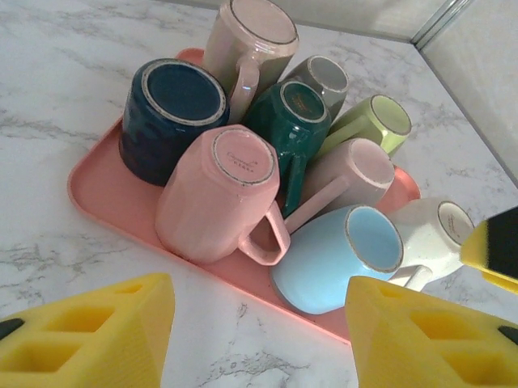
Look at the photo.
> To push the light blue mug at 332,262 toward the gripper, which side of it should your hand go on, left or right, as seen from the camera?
Right
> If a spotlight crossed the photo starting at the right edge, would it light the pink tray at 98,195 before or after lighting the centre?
After
